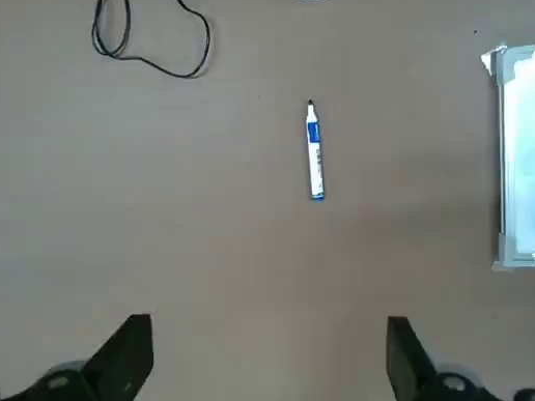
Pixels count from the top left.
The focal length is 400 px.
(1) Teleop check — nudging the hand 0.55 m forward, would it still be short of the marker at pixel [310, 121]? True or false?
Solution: False.
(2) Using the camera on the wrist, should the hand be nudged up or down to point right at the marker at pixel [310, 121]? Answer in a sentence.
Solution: To face the marker at pixel [310, 121] head-on, the arm should shift in its camera frame up.
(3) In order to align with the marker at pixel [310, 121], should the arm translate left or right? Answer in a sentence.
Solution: Relative to the end effector, the marker at pixel [310, 121] falls on the right.
